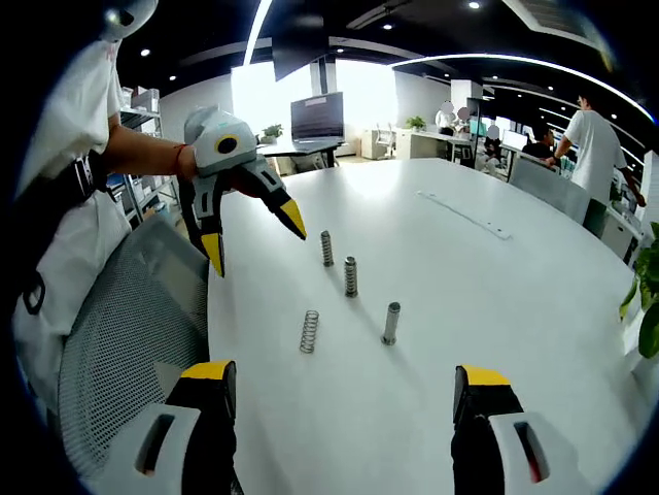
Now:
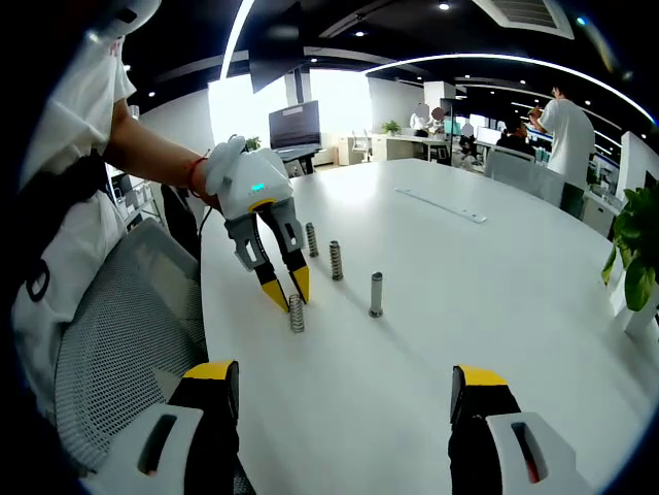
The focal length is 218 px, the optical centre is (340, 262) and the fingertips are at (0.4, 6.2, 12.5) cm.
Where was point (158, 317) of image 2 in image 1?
[161, 319]
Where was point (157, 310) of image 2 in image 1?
[161, 312]
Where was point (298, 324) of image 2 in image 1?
[308, 344]
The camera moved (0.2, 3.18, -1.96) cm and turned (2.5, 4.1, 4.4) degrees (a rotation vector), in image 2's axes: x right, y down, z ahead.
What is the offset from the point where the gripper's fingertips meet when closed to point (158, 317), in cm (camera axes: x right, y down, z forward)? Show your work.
Same point in image 1: (161, 319)
Lens distortion: too large to triangulate
Estimated depth ≈ 20.9 cm
Right of the camera ≈ -24.3 cm
Down from the camera ≈ 7.3 cm
From the fingertips = (right, down, depth) - fingertips = (-24.3, 7.3, 20.9) - (0.4, 6.2, 12.5) = (-24.7, 1.1, 8.4) cm
Would the fingertips close on that exact spot? no
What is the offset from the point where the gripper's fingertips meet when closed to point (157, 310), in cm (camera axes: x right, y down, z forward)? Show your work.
Same point in image 1: (161, 312)
Lens distortion: too large to triangulate
Estimated depth ≈ 21.4 cm
Right of the camera ≈ -25.0 cm
Down from the camera ≈ 6.6 cm
From the fingertips = (right, down, depth) - fingertips = (-25.0, 6.6, 21.4) - (0.4, 6.2, 12.5) = (-25.4, 0.4, 8.9) cm
Would the fingertips close on that exact spot? no
